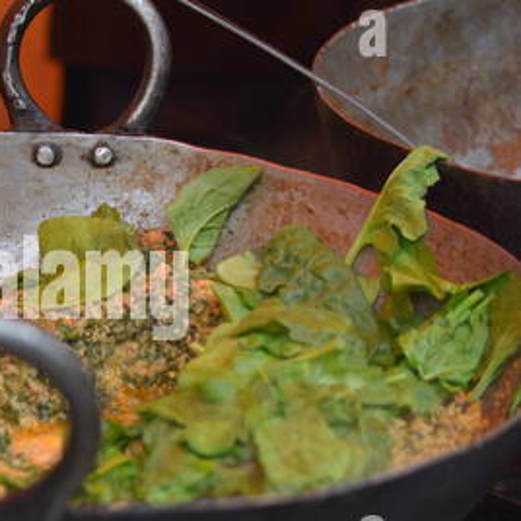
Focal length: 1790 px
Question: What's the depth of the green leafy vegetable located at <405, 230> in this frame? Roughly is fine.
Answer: 37 in

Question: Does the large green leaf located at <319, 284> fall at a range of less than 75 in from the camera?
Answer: yes

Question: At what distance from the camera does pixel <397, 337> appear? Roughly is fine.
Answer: 36 in

